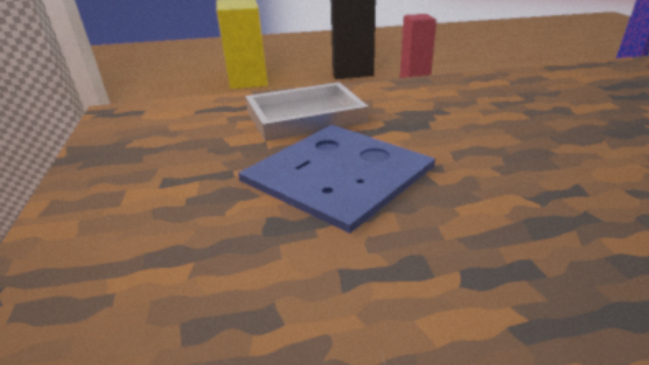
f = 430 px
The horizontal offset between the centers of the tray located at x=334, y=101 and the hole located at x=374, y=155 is 6 inches.
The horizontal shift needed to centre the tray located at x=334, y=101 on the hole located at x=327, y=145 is 4 inches.
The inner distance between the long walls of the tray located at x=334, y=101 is 3 inches.
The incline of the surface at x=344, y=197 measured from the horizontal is 0°.
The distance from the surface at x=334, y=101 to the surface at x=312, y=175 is 8 inches.
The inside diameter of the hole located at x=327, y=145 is 1 inch.
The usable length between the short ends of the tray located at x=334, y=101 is 5 inches.
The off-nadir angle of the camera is 59°.
